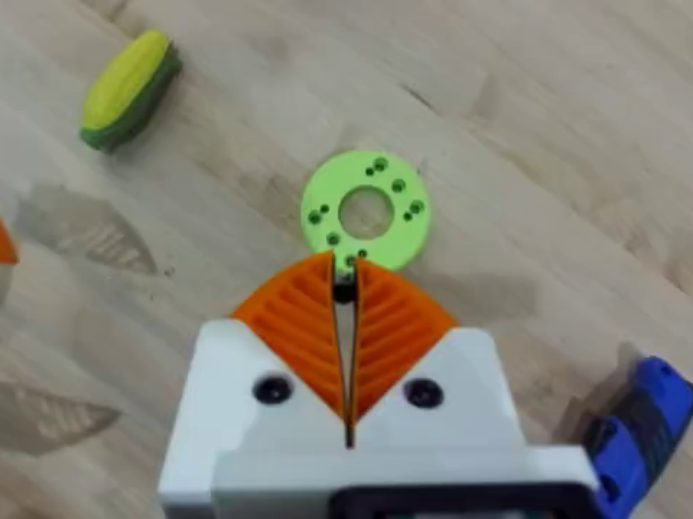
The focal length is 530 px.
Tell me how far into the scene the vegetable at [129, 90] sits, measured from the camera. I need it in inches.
13 inches
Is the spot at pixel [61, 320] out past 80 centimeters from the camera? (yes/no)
no
